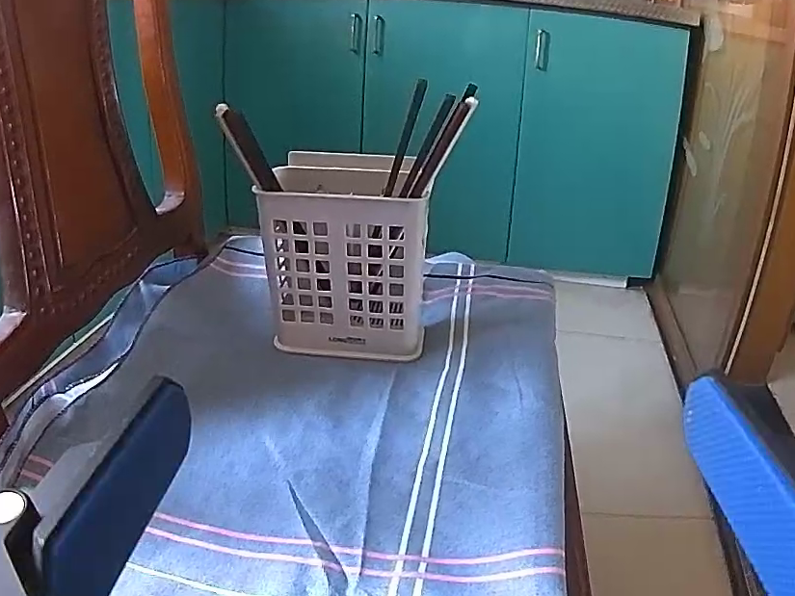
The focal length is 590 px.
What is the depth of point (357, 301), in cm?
49.9
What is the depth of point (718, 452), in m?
0.096
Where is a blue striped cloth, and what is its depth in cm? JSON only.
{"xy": [356, 530], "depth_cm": 32.1}
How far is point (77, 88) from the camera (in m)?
0.429
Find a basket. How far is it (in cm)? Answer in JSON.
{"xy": [340, 247], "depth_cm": 47.9}
